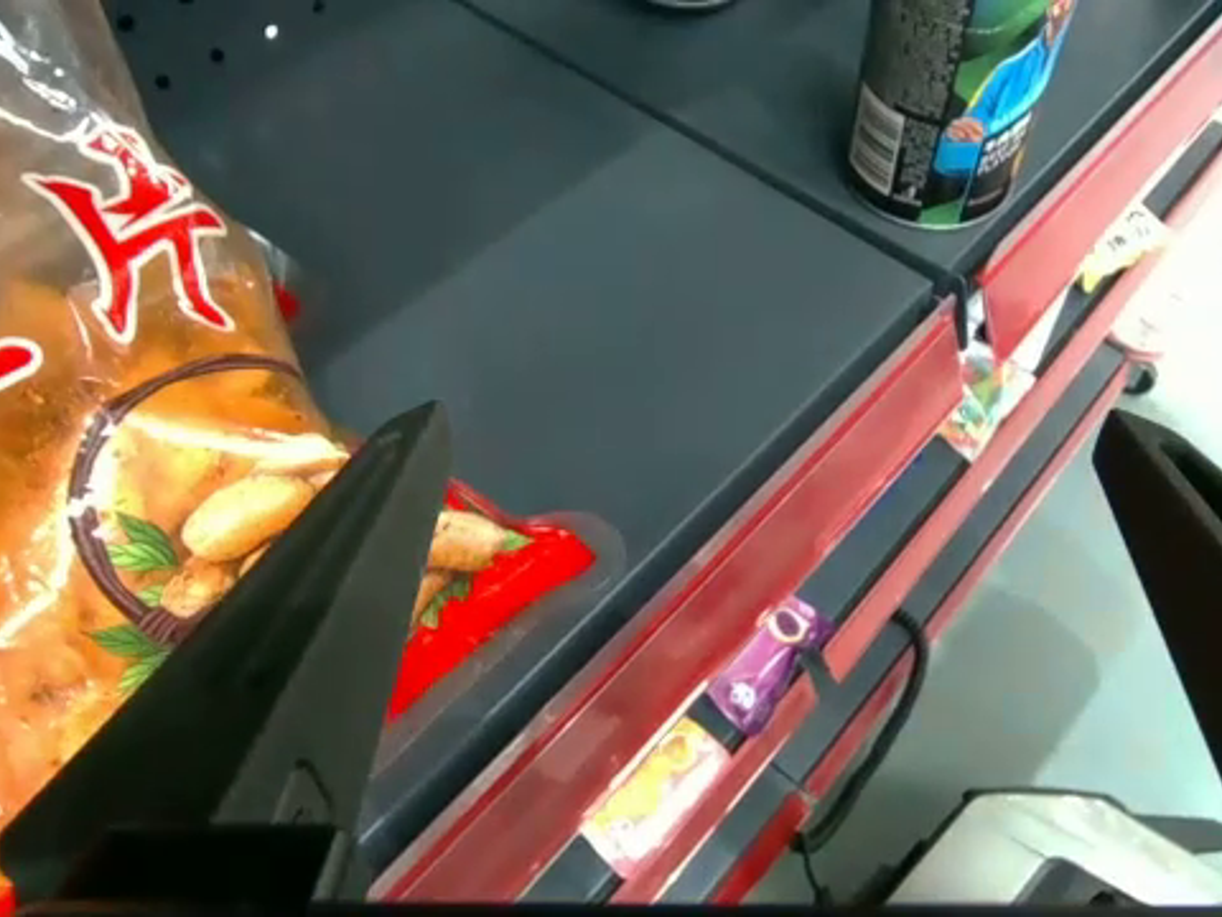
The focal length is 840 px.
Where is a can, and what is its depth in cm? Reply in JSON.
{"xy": [958, 64], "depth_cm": 26.4}
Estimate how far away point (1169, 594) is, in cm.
11.0
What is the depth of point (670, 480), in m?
0.261
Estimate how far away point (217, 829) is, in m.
0.064
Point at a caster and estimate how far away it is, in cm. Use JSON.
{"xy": [1144, 373], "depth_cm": 143.9}
